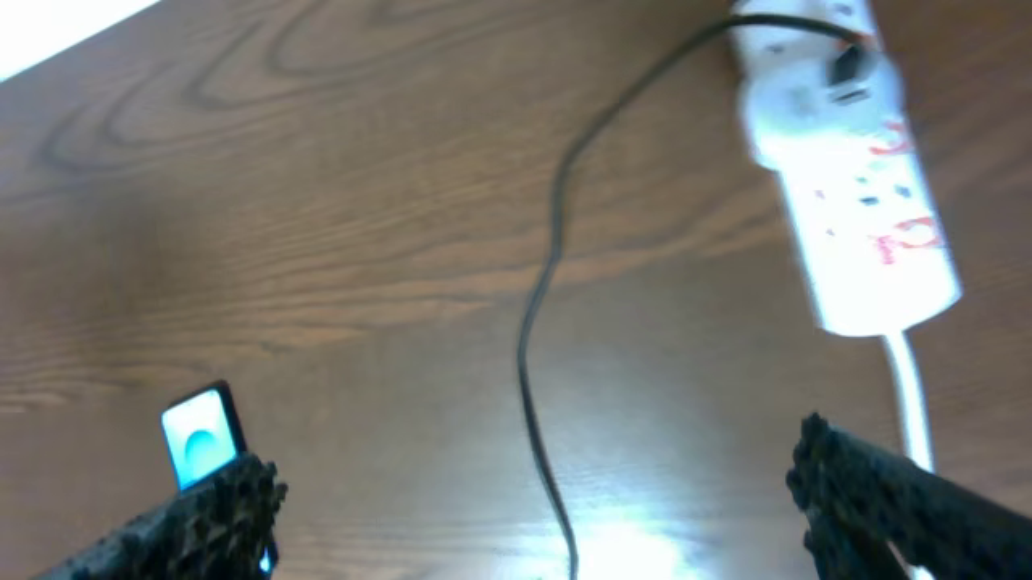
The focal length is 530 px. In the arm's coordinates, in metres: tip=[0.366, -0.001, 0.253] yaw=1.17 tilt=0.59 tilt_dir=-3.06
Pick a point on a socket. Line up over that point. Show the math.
Socket: at (847, 194)
Spot straight below the gripper: (630, 372)
Error right in the picture ≈ 0.122 m
Error up in the picture ≈ 0.103 m
Picture right, in the arm's axes = (cos(yaw), sin(yaw)) = (cos(1.17), sin(1.17)) = (0.390, 0.921)
Picture up, in the arm's axes = (-sin(yaw), cos(yaw)) = (-0.921, 0.390)
Move = error right * picture right + error up * picture up = 0.122 * (0.390, 0.921) + 0.103 * (-0.921, 0.390) = (-0.047, 0.153) m
New position = tip + move = (0.366, -0.001) + (-0.047, 0.153) = (0.319, 0.152) m
Distance to move = sqrt((-0.047)^2 + 0.153^2) = 0.160 m
Lined up already (within 0.02 m)? 0.160 >= 0.02, so no
